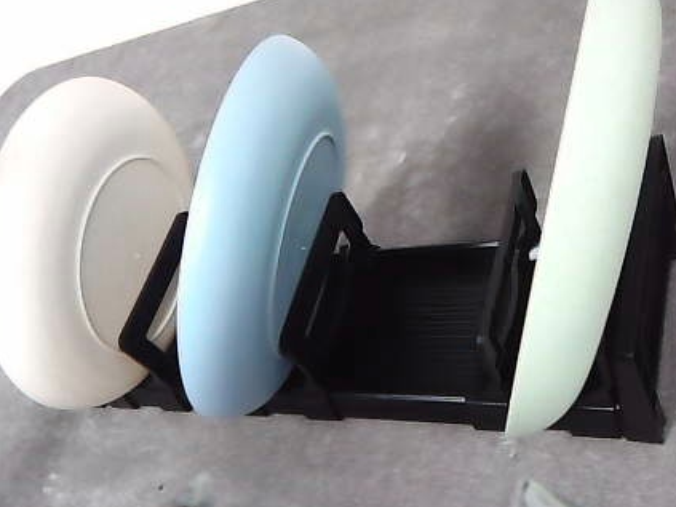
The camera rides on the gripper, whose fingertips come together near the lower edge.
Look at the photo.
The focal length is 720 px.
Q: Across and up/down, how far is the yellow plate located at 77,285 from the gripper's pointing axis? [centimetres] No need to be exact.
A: 16 cm left / 3 cm down
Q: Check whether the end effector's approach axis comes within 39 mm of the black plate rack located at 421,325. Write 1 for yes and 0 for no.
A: 0
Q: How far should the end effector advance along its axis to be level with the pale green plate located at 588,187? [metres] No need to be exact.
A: 0.10 m
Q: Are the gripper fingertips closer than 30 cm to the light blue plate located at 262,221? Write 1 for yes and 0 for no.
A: 1
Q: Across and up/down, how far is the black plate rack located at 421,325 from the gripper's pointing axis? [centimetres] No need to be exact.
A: 3 cm right / 6 cm down
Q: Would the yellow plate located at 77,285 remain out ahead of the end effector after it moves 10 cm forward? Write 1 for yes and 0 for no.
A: 1
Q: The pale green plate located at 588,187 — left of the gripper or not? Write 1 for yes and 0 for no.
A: 0
